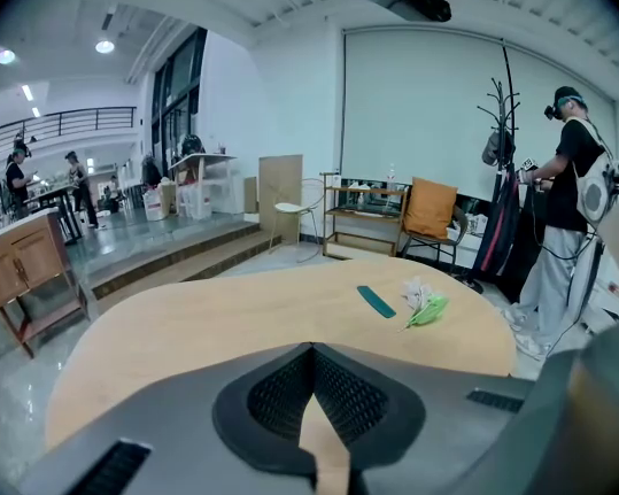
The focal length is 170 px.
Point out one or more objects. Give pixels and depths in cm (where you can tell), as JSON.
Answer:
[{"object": "table", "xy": [199, 332], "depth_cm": 25.6}, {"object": "coat stand", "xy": [503, 137]}, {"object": "teal strip", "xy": [377, 301], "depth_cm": 35.4}]

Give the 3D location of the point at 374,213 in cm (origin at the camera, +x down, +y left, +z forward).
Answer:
(-34.2, -63.6, 162.7)

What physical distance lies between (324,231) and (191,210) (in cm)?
171.0

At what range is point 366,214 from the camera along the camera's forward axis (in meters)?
1.58

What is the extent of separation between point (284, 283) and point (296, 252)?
133.5cm

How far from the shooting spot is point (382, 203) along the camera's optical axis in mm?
1763

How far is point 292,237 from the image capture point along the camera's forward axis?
6.579ft

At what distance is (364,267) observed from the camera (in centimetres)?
51.0

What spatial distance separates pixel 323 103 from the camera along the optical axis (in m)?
1.48

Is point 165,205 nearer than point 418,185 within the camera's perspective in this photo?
No

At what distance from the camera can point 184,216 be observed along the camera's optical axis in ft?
6.93

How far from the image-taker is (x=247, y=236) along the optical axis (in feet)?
6.20

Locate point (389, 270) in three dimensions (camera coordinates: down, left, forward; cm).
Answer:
(6.7, -24.2, 49.1)

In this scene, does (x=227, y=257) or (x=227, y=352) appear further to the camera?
(x=227, y=257)

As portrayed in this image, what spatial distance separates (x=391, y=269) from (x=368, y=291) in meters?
0.16

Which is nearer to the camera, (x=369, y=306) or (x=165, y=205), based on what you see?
(x=369, y=306)

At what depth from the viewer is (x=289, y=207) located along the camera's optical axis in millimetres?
1592

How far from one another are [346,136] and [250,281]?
1858 mm
